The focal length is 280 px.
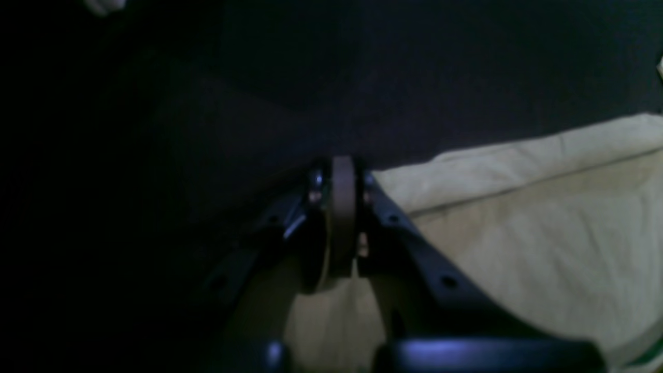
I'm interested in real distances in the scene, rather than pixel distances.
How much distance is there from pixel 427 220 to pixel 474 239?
3.5cm

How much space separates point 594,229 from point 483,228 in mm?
84

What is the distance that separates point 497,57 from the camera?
22.0 centimetres

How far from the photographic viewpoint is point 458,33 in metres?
0.221

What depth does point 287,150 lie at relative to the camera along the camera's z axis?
196 mm

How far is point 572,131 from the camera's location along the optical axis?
0.212 m

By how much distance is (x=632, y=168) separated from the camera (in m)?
0.210

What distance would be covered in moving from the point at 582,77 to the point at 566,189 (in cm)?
9.5

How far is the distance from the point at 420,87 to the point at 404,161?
0.197 ft

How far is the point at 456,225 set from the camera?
0.194m

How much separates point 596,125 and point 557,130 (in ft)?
0.112

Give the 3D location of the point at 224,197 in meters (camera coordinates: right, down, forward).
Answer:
(-0.074, 0.005, 0.186)

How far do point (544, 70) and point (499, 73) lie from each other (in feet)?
0.125

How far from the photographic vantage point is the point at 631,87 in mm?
224

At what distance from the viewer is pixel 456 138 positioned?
0.205 metres

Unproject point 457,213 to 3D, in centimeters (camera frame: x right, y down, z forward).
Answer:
(8.3, 1.7, 19.5)

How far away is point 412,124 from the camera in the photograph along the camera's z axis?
20.5cm

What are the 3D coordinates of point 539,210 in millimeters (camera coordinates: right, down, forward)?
(146, 15, 201)
